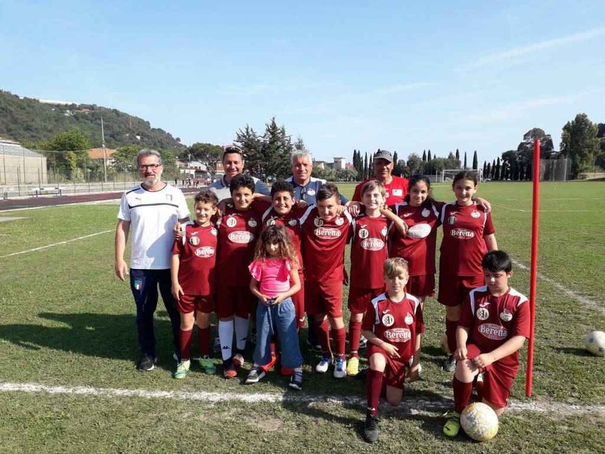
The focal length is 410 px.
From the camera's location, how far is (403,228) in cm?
362

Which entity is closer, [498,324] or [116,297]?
[498,324]

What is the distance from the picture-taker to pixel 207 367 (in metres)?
3.67

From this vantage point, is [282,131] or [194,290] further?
[282,131]

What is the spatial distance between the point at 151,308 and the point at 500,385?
296cm

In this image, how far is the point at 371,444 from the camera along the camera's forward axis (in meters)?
2.61

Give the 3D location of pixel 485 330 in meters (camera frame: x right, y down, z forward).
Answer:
(1.33, 0.75, 2.96)

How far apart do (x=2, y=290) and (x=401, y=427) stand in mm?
6380

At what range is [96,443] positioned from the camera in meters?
2.62

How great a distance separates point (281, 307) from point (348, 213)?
3.41ft

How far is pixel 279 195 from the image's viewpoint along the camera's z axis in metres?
3.62

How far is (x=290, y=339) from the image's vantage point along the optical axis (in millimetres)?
3500

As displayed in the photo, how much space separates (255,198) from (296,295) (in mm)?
1003

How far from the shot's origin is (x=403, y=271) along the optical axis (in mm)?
3092

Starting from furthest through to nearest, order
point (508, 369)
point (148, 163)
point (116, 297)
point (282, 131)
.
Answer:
1. point (282, 131)
2. point (116, 297)
3. point (148, 163)
4. point (508, 369)

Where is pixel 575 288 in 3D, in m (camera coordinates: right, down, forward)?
(4.04, 0.91, 6.02)

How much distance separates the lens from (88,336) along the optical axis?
4.48 meters

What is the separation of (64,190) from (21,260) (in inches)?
1237

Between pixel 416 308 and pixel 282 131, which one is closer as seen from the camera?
pixel 416 308

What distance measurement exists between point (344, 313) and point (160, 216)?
2.71m

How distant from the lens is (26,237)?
11.3m

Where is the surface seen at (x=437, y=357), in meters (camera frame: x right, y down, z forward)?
(1.30, 1.26, 3.92)

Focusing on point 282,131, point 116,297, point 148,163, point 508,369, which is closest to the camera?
point 508,369
